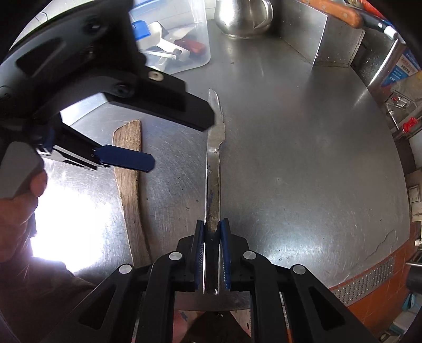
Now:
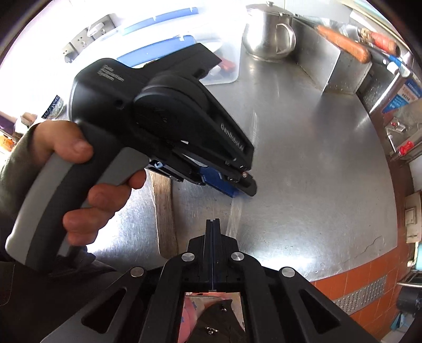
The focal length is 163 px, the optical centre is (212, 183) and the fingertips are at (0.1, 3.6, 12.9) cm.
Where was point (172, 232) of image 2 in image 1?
[144, 249]
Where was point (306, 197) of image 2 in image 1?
[302, 195]
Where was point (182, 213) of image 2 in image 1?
[152, 227]
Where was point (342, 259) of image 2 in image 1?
[350, 264]
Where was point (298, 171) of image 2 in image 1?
[291, 163]
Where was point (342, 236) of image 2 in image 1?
[350, 237]
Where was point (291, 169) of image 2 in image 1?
[282, 162]
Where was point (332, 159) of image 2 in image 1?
[330, 143]
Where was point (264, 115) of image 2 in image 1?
[247, 98]
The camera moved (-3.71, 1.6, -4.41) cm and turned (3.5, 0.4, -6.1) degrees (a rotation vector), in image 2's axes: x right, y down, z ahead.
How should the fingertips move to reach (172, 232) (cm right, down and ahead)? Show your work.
Match in image 1: (144, 249)
Lens distortion: too large to triangulate
Depth ≈ 23.5 cm
Right of the camera ≈ -6.1 cm
Down from the camera ≈ 7.6 cm
From the fingertips = (right, down, depth) - fingertips = (-6.1, 7.6, 23.5) - (0.1, 3.6, 12.9) = (-6.2, 4.0, 10.6) cm
If I closed now, would that point be between the fingertips? no
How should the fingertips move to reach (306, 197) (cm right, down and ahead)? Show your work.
Match in image 1: (302, 195)
Lens distortion: large, but it has little effect on this depth
Without the rotation = (302, 195) rotated by (-3.5, -0.4, 6.1) degrees = (299, 214)
Disparity in y = 214 - 197 = 17 px
Pixels from centre = 214 - 183 = 31 px
Depth = (focal length * move down - pixels from centre * move ahead) / disparity = (163 * 1.6 - 31 * (-4.41)) / 17 = (260.8 - (-136.71)) / 17 = 397.51 / 17 = 23.4 cm
Right of the camera ≈ 15.3 cm
Down from the camera ≈ 2.3 cm
From the fingertips = (right, down, depth) - fingertips = (15.3, 2.3, 23.4) - (0.1, 3.6, 12.9) = (15.2, -1.3, 10.5) cm
If I closed now, would that point be between the fingertips? no
